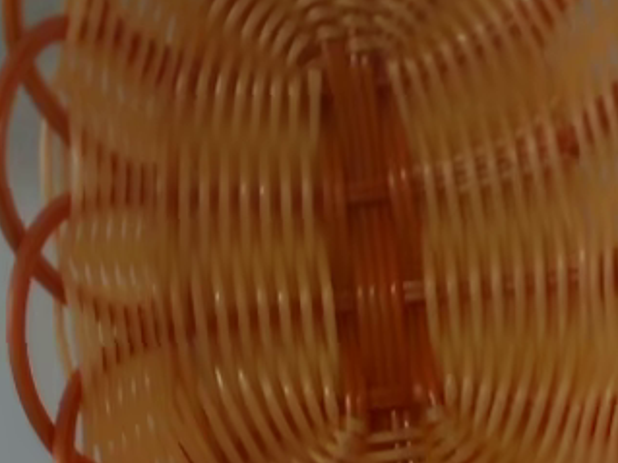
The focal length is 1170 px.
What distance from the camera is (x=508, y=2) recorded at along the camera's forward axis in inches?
9.01

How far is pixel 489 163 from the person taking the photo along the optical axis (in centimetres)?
22.3

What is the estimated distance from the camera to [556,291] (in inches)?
8.36

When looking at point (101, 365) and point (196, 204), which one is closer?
point (101, 365)

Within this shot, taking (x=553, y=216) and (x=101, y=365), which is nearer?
(x=101, y=365)

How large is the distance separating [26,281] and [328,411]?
2.32 inches

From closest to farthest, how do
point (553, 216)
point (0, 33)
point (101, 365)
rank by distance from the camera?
point (101, 365) → point (553, 216) → point (0, 33)

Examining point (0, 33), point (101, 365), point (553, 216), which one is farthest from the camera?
point (0, 33)

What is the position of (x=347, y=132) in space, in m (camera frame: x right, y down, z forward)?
(0.008, -0.019, 0.229)

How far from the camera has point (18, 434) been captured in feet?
0.727

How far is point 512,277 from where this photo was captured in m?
0.216

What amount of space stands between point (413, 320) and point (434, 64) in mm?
51

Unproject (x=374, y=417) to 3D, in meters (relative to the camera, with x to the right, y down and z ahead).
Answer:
(0.012, 0.034, 0.212)

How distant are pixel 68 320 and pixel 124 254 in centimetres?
1.6

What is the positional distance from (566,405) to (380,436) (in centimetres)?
3.3

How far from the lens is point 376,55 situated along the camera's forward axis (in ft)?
0.767

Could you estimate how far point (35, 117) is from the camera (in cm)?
24.1

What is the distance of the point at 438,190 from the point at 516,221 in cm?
1.6

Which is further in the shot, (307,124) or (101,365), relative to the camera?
(307,124)

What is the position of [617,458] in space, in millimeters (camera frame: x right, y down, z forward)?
(51, 38, 192)

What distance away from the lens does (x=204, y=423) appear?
20.7 cm

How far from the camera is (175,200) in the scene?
21.9cm
